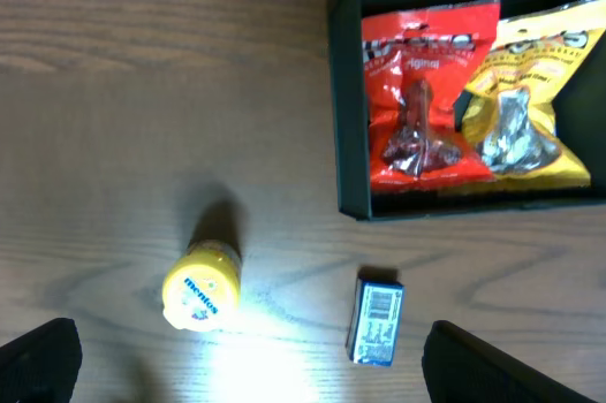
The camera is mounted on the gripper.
the small blue box width across ... 4.2 cm
farther item, the red snack packet vs the small blue box ... The small blue box
the small blue box longest dimension ... 7.6 cm
the yellow candy bag camera depth ... 28.7 cm
